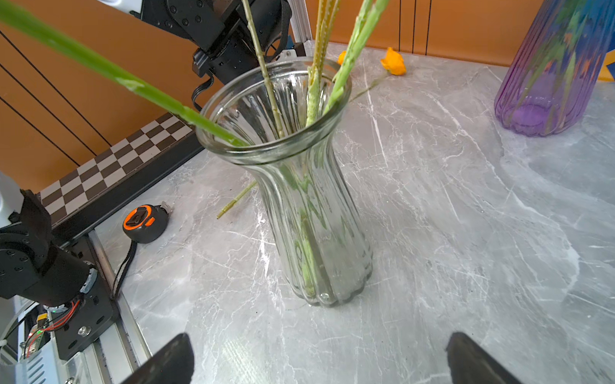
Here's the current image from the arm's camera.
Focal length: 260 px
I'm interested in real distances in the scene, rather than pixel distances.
How far off is the point at 470,269 from the point at 448,176? Use a full sentence.
Answer: A straight line from the point at 448,176 to the point at 470,269 would be 13.3 centimetres long.
The point at 386,274: less than 20 centimetres from camera?
Answer: nope
Using depth, how far is the point at 531,75 from the point at 149,206? Use a full sentence.
Answer: The point at 531,75 and the point at 149,206 sit about 58.3 centimetres from each other.
How far is the point at 404,213 from the point at 386,274? Use a full sentence.
Answer: Measured point to point, the point at 404,213 and the point at 386,274 are 8.7 centimetres apart.
Which is nearer to the camera, would you say: the point at 531,75 or the point at 470,269? Use a full sentence.
Answer: Between the point at 531,75 and the point at 470,269, the one that comes first in depth is the point at 470,269.
Looking at this photo, is the point at 149,206 or the point at 404,213 farther from where the picture was taken? Use a full sentence.
Answer: Between the point at 149,206 and the point at 404,213, the one lying at greater depth is the point at 149,206.
